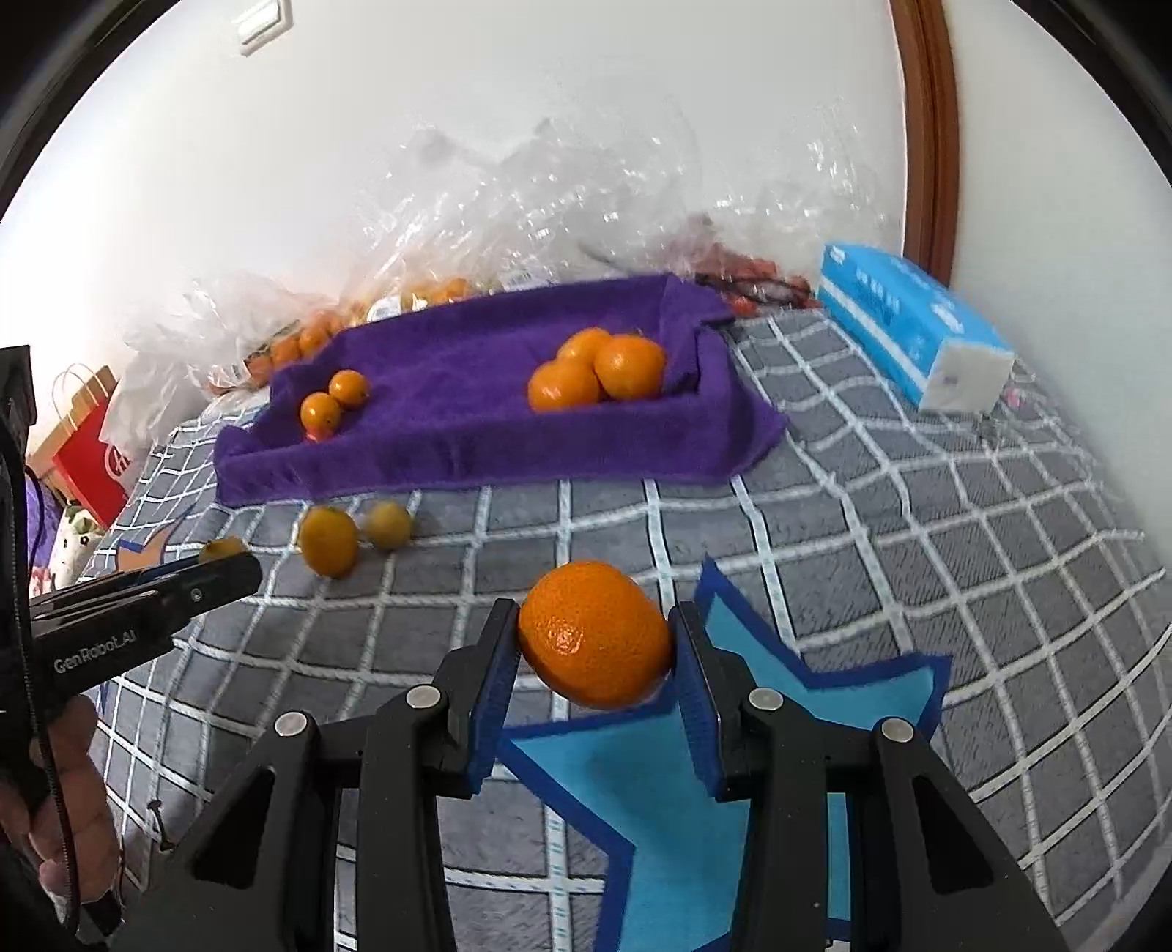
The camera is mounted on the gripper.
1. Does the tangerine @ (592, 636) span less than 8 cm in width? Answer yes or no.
yes
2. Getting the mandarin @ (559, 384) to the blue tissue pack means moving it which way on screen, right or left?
right
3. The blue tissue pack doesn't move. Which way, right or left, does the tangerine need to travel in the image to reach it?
right
